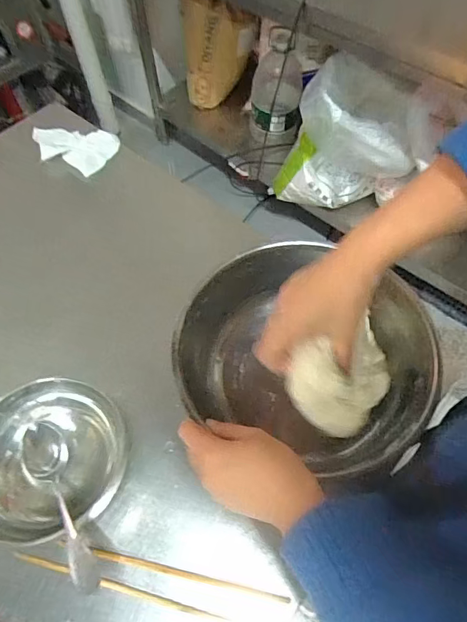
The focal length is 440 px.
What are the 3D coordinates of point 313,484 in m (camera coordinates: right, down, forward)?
(0.061, 0.132, 0.337)

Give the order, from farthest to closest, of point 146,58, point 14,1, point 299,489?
1. point 146,58
2. point 14,1
3. point 299,489

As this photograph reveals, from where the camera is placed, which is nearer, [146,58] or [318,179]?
[318,179]

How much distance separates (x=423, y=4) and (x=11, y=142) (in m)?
1.06

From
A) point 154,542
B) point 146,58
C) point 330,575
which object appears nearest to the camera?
point 330,575

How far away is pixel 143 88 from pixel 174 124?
8.67 inches

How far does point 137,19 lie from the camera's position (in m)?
1.36

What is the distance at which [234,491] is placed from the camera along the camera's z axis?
34.8 centimetres

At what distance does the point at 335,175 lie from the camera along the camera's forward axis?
51.18 inches

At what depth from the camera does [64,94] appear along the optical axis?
172.1 centimetres

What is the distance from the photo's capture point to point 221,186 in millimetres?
1627

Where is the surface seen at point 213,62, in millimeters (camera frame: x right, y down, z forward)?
(-70, -855, 1521)

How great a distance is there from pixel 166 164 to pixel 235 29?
65.5 cm

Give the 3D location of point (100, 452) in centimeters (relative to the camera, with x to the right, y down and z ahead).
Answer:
(-13.9, 14.8, 46.3)

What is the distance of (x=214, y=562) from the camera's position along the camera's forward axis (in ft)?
1.38

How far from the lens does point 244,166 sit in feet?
4.91

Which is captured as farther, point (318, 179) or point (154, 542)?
point (318, 179)

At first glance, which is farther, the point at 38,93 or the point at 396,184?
the point at 38,93

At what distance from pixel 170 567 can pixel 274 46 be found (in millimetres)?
1318

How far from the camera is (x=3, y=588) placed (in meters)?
0.42

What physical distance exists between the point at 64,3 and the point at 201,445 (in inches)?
66.60

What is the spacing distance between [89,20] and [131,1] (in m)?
0.27

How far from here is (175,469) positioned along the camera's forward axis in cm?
47.0
